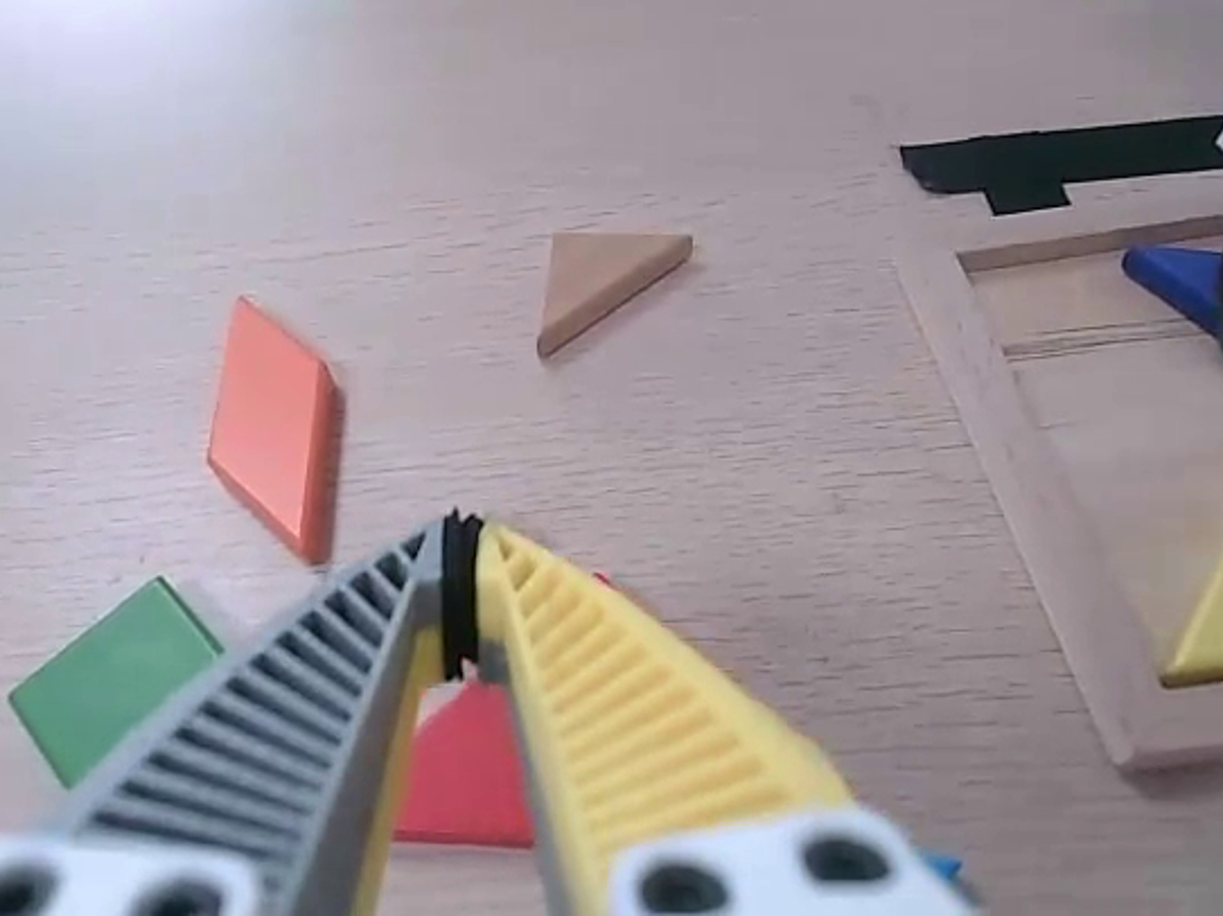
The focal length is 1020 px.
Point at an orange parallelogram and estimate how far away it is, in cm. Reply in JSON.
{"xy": [269, 425], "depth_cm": 22.9}
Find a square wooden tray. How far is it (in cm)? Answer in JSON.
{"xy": [975, 400], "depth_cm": 21.9}
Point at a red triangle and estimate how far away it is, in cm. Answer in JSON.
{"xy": [470, 768], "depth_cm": 18.3}
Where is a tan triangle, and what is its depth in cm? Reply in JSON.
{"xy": [608, 276], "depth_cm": 24.7}
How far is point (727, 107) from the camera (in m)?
0.282
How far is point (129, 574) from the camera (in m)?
0.221
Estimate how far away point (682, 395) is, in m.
0.230
